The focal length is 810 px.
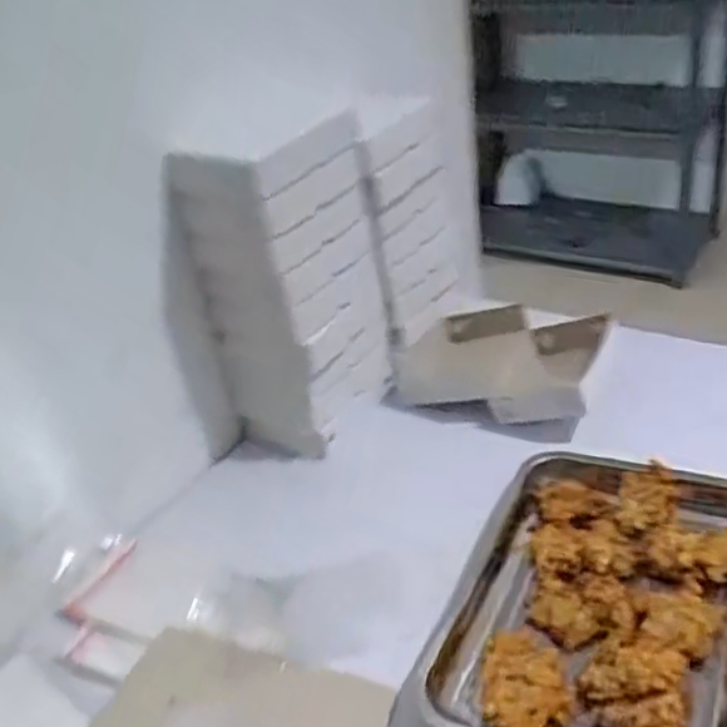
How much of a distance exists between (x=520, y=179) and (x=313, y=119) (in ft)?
5.43

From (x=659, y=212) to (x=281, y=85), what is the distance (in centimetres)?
193.9

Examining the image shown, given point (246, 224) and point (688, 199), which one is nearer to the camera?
point (246, 224)

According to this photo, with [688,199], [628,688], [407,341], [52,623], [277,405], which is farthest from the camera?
[688,199]

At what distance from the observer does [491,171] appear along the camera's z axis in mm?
2556

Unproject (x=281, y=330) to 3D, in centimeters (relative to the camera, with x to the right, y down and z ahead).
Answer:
(-8.7, -3.5, 85.9)

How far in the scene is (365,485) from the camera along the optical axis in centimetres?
94.1

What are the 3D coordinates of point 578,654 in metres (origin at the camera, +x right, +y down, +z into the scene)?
(0.181, 0.245, 0.678)

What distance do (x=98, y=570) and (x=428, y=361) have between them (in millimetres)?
460

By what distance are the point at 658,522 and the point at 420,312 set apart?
1.296 ft

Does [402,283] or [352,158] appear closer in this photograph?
[352,158]

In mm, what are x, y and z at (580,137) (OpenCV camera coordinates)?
(618, -643, 2268)

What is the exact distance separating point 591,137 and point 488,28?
440 millimetres

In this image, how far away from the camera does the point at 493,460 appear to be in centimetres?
93.2

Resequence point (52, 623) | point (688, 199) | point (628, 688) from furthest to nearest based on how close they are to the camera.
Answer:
point (688, 199), point (52, 623), point (628, 688)

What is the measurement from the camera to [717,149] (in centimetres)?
226.2

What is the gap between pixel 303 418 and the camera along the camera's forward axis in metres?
0.92

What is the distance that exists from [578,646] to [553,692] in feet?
0.18

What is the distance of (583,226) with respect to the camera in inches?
103.43

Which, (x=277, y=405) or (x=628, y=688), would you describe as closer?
(x=628, y=688)

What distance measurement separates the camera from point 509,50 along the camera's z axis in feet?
6.55

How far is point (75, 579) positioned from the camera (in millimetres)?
813

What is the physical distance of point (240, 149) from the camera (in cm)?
111.1
